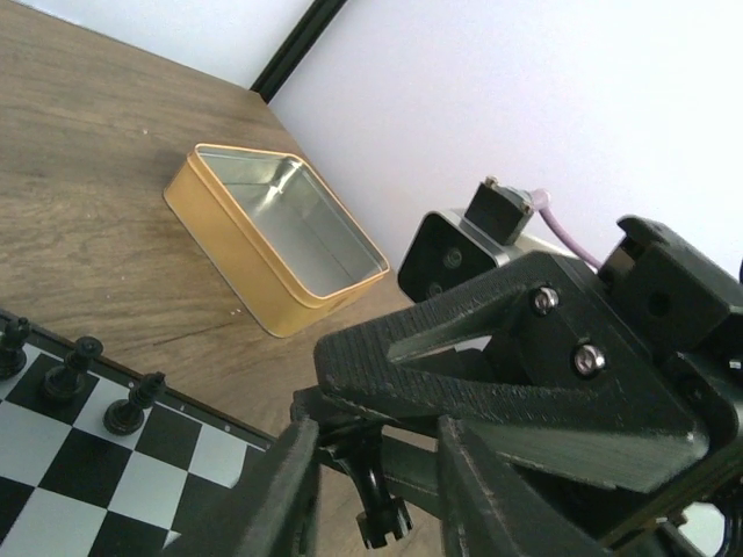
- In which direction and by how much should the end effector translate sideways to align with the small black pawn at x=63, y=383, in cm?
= left 15.6
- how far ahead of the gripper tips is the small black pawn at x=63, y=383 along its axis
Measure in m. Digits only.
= 0.110
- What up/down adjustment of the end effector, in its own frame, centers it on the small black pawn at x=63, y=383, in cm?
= down 6.8
